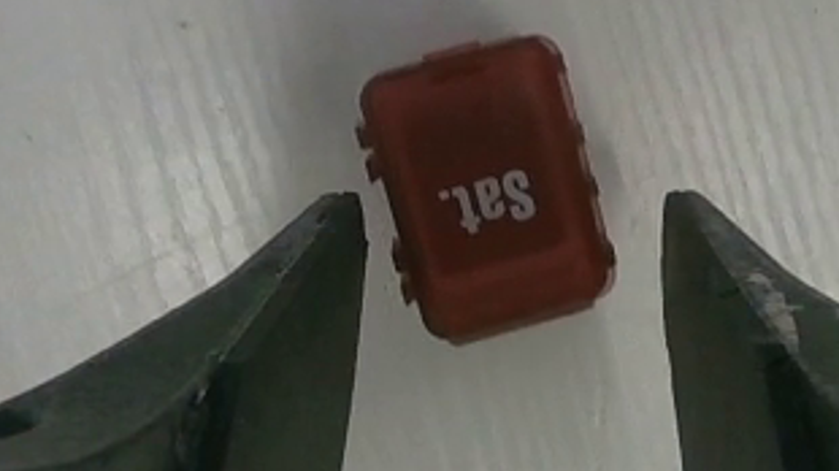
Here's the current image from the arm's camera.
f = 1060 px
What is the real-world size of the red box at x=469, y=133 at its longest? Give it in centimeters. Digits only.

3.9

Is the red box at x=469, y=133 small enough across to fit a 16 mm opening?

no

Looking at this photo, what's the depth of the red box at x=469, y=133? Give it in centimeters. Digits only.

14.2

